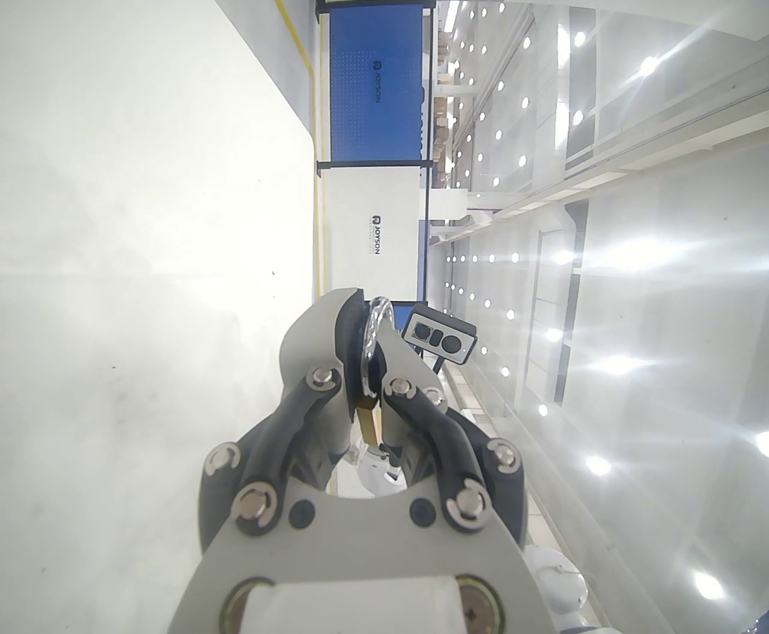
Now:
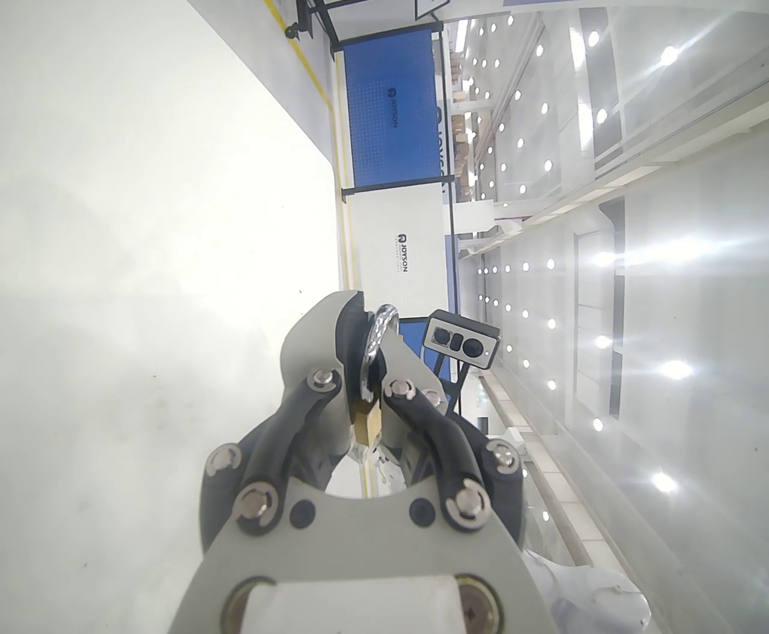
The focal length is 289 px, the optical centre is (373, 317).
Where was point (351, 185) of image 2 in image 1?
[327, 158]
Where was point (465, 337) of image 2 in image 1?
[444, 334]
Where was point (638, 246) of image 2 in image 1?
[597, 248]
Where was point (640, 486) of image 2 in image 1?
[577, 470]
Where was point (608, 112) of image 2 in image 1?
[584, 114]
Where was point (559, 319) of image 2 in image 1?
[517, 311]
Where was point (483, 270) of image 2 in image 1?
[451, 258]
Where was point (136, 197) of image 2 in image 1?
[100, 162]
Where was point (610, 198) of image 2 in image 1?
[575, 199]
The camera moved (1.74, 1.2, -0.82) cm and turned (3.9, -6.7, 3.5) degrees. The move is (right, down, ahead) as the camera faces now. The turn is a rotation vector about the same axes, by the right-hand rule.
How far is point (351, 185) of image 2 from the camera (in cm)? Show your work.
Same point in image 1: (327, 158)
Lens distortion: small
Without the rotation = (327, 158) rotated by (-3.9, 6.7, -3.5) degrees = (354, 187)
Parallax in x = 354 - 351 = 3 px, too small to triangulate
Depth ≈ 317.0 cm
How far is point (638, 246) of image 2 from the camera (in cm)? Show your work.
Same point in image 1: (597, 248)
Lens distortion: too large to triangulate
Depth ≈ 343.4 cm
